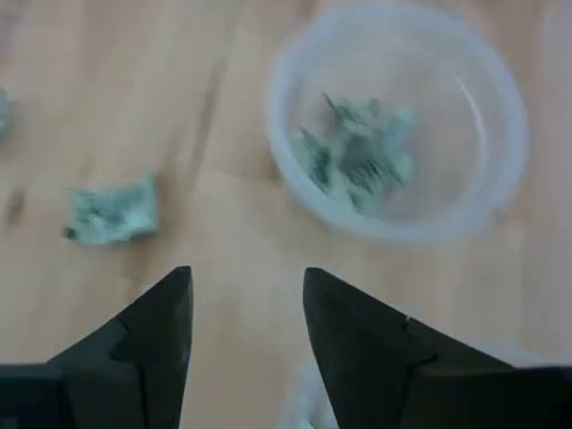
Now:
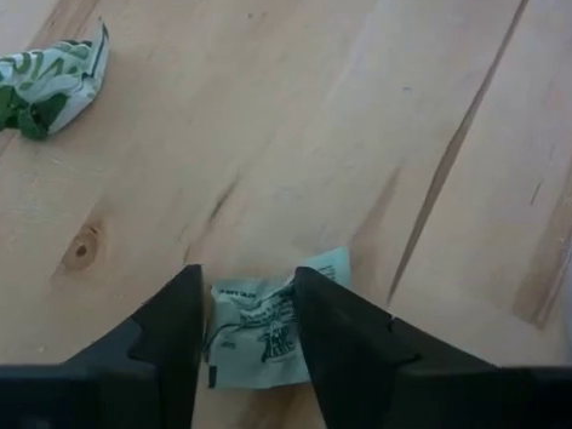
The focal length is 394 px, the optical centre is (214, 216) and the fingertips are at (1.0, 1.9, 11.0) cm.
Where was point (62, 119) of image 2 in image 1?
out of view
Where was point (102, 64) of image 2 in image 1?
[6, 109]
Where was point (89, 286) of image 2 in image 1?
[21, 227]
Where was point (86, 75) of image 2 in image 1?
out of view
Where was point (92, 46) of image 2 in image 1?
out of view
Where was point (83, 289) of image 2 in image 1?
[19, 228]
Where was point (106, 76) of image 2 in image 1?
[10, 115]
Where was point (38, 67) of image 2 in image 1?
out of view
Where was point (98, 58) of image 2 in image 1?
[2, 106]
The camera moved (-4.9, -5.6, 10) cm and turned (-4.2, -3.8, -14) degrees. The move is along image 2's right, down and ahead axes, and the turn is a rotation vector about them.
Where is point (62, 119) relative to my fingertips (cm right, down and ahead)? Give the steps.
Same point in image 1: out of view, so can't triangulate
Estimated depth ~ 11.8 cm
Right of the camera = (x - centre x) * depth / focal length = (62 - 214) * 11.8 / 394 = -4.6 cm
Down from the camera = (y - centre y) * depth / focal length = (119 - 216) * 11.8 / 394 = -2.9 cm
From the fingertips = (right, down, depth) - fingertips = (-4.6, -2.9, 11.8) - (1.0, 1.9, 11.0) = (-5.6, -4.8, 0.8) cm
Would closing now pinch that exact spot? no
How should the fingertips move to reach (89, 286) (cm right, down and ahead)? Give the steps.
Same point in image 1: (21, 227)
Lens distortion: small
With the camera's turn undone = (21, 227) rotated by (4.2, 3.8, 14) degrees = (58, 156)
Parallax in y = 156 - 286 = -130 px
Pixels from centre = 156 - 216 = -60 px
Depth = (focal length * move down - pixels from centre * move ahead) / parallax = (394 * (-5.6) - (-60) * 10) / (-130) = (-2206.4 - (-600)) / (-130) = -1606.4 / (-130) = 12.4 cm
Right of the camera = (x - centre x) * depth / focal length = (89 - 214) * 12.4 / 394 = -3.9 cm
Down from the camera = (y - centre y) * depth / focal length = (286 - 216) * 12.4 / 394 = 2.2 cm
From the fingertips = (right, down, depth) - fingertips = (-3.9, 2.2, 12.4) - (1.0, 1.9, 11.0) = (-4.9, 0.3, 1.4) cm
Would closing now pinch that exact spot? maybe
